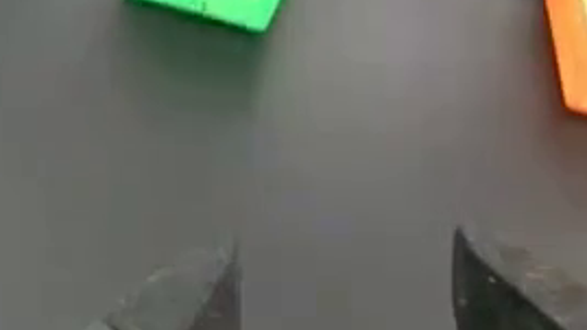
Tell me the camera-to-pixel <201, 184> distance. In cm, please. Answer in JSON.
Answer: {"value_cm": 34.0}
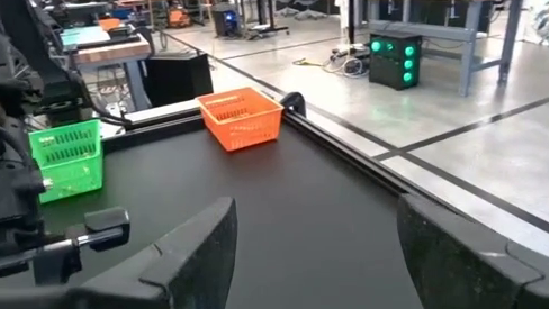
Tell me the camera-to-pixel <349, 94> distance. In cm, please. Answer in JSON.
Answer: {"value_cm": 324.1}
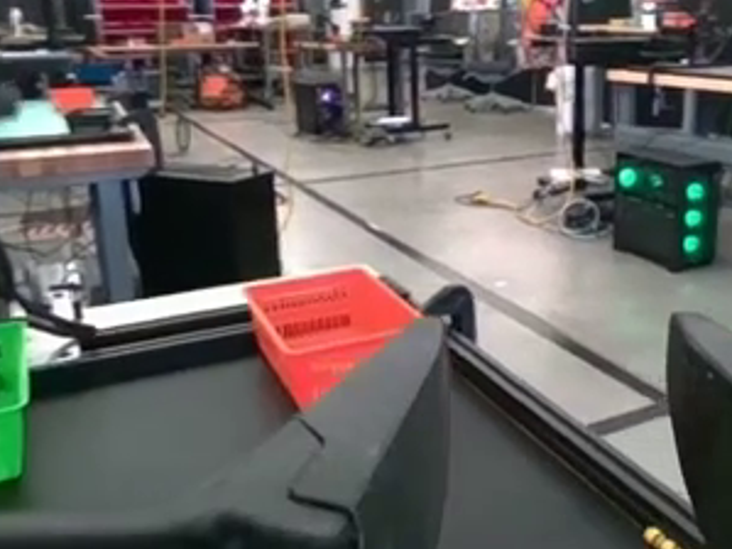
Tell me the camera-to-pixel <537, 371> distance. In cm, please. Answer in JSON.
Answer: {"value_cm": 243.8}
